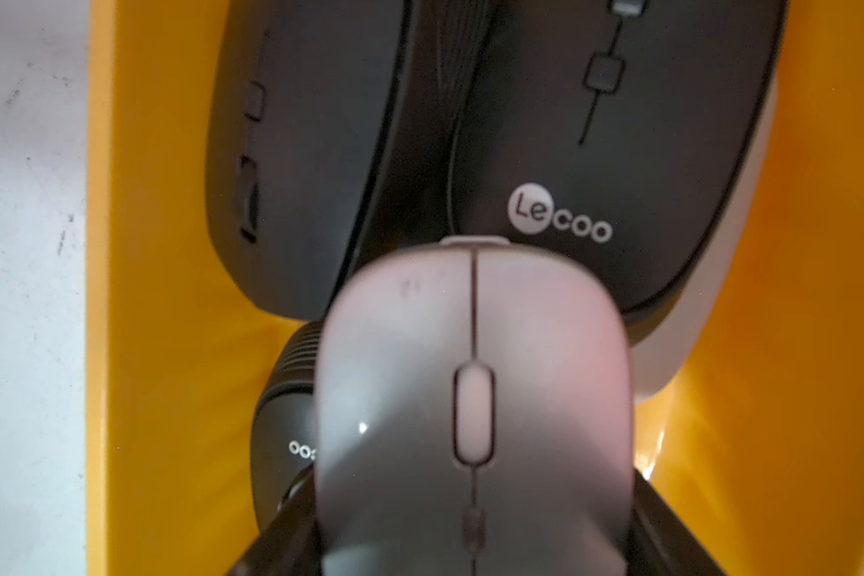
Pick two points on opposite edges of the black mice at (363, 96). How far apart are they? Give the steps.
Real span ≈ 5.4 cm
Endpoints: (218, 65), (455, 116)
Span in the image = √((455 − 218)² + (116 − 65)²) = 242 px
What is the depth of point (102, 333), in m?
0.093
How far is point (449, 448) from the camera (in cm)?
8.2
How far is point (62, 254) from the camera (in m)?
0.169
